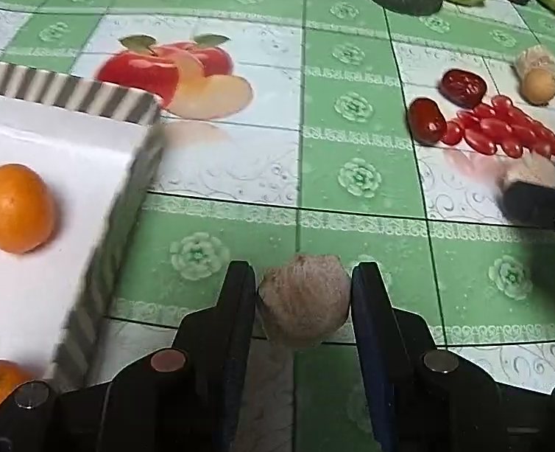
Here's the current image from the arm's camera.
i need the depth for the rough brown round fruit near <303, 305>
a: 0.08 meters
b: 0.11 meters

b

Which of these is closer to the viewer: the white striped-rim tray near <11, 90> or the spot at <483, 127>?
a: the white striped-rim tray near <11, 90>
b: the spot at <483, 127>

a

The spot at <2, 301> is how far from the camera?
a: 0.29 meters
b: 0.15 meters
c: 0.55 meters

b

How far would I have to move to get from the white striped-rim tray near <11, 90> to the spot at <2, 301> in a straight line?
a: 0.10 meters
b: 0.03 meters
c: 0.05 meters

a

